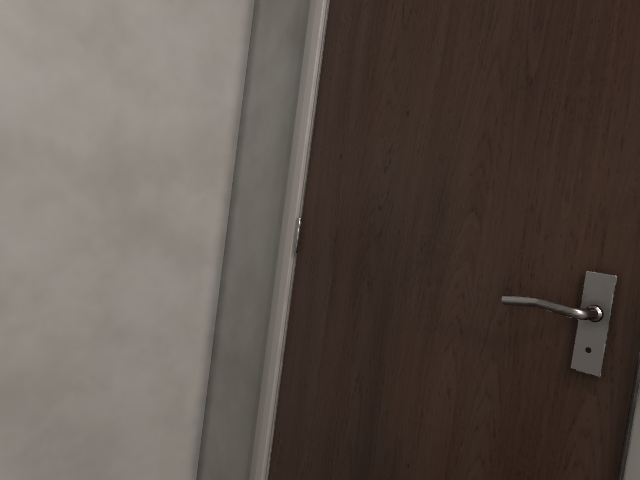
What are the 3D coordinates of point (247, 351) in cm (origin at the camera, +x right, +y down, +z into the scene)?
(-20.7, 31.8, 140.5)

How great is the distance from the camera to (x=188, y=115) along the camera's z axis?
141.0 centimetres

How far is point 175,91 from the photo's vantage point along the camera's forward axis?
1.376 m

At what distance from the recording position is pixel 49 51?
1.168m

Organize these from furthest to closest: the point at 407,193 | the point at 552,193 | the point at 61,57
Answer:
the point at 61,57, the point at 407,193, the point at 552,193

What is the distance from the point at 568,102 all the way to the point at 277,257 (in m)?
0.792

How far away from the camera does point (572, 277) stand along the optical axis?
75.3 cm

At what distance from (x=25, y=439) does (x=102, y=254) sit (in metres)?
0.496

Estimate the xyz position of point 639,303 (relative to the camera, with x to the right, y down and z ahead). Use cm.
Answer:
(44.4, 8.8, 68.4)

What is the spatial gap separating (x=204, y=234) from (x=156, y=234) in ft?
0.488

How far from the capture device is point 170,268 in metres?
1.432

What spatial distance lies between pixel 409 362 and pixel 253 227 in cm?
64.4

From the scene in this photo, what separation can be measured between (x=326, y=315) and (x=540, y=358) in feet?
1.673

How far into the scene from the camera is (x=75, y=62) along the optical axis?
1.206 m

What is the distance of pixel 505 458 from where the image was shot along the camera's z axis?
2.672 feet

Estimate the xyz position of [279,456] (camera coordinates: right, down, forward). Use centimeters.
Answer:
(-10.4, 55.6, 126.6)

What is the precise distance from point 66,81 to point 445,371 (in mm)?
1095

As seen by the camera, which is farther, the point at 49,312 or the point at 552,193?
the point at 49,312

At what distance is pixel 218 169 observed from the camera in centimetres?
149.2

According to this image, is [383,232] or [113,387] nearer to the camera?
[383,232]

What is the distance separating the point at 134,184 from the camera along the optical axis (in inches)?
52.57

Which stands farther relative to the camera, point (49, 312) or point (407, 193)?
point (49, 312)

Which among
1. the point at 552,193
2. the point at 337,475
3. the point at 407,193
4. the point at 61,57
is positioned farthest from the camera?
the point at 61,57
